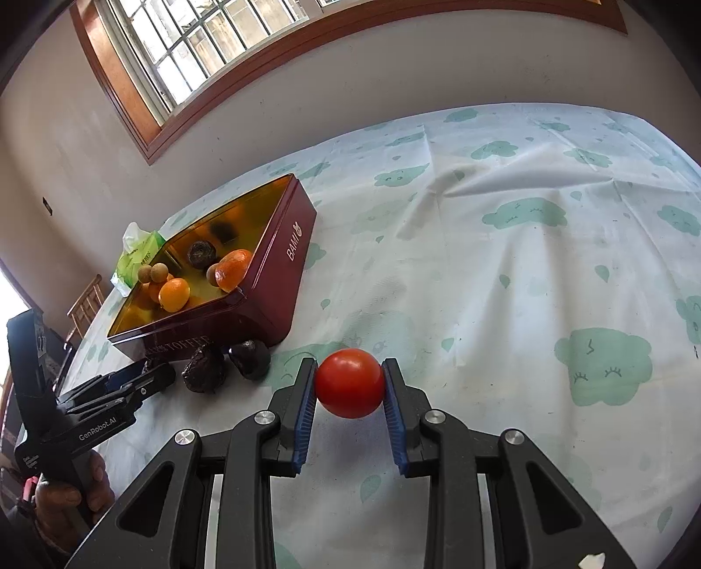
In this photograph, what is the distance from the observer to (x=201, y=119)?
58.3cm

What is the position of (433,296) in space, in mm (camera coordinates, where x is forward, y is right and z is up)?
(152, 48, 1)

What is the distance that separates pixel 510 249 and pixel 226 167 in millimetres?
839

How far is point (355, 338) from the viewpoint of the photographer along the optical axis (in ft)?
0.506

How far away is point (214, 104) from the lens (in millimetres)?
537

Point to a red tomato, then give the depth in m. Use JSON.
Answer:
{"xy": [350, 383], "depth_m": 0.101}

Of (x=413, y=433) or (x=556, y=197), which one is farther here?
(x=556, y=197)

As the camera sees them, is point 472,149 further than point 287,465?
Yes

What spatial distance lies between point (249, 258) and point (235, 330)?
8.3 cm

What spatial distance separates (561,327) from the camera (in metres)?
0.101

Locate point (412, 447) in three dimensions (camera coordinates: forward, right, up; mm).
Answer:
(69, 19, -44)

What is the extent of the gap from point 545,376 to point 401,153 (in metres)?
0.320

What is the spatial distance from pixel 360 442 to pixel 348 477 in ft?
0.059

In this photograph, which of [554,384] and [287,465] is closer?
[287,465]

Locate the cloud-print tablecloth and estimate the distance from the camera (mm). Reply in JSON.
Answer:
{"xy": [526, 263], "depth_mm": 133}

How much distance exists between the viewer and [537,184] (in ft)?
0.586

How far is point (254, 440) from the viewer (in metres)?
0.067

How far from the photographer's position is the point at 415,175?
255 millimetres

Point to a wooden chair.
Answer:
(86, 302)

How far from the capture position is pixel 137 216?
3.188ft
